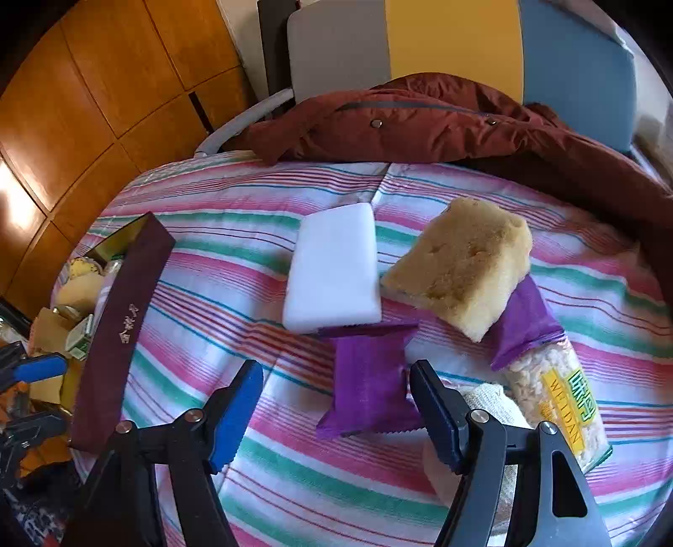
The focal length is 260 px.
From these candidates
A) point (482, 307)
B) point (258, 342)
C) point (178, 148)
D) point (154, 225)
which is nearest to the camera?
point (482, 307)

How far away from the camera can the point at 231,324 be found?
0.635ft

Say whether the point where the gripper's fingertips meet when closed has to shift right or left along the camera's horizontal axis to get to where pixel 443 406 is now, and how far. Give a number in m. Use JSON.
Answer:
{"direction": "right", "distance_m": 0.037}

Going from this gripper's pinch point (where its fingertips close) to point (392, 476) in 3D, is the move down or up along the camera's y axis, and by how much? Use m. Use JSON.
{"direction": "down", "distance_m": 0.062}

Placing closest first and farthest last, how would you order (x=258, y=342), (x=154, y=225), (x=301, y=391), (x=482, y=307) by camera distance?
(x=482, y=307)
(x=301, y=391)
(x=258, y=342)
(x=154, y=225)

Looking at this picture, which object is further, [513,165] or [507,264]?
[513,165]

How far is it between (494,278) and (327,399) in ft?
0.36

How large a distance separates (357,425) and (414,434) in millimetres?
40

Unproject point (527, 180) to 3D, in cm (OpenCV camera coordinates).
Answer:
(20.2, -12.1, 19.8)

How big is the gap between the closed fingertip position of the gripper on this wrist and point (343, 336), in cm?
1.6

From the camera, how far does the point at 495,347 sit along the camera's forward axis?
0.420 feet

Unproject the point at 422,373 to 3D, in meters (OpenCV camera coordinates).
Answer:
(0.036, 0.033, 0.101)

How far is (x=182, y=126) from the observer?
816 mm

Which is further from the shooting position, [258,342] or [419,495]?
[258,342]

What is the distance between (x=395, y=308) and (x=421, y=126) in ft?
0.61

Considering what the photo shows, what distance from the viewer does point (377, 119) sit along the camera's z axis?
21.2 centimetres

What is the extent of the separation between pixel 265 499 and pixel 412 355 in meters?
0.13

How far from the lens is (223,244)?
240 millimetres

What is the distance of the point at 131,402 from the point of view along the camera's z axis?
6.53 inches

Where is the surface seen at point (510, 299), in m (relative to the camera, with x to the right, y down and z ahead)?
(0.099, 0.003, 0.123)

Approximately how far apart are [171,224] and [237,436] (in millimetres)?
342

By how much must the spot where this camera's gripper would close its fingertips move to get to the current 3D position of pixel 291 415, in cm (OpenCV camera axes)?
(-2.7, 3.5, 1.2)

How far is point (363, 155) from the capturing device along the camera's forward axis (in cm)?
24.4

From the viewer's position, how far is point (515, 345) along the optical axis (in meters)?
0.12

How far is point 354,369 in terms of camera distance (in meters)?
0.12

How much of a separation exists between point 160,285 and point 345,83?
788 millimetres

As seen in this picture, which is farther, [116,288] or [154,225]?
[154,225]
